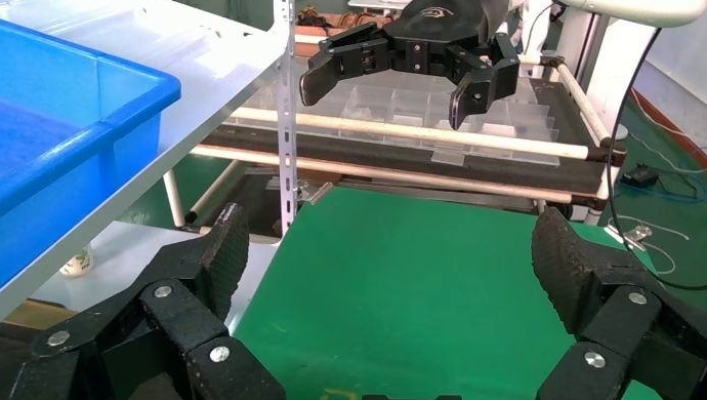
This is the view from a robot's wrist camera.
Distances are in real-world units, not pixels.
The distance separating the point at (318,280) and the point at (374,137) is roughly 17.7 in.
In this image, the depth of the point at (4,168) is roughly 12.9 in.
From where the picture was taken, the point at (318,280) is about 24.4 in away.
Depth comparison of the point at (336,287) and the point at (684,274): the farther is the point at (684,274).
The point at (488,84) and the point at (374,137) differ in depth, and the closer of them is the point at (488,84).
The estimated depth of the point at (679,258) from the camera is 73.3 in.
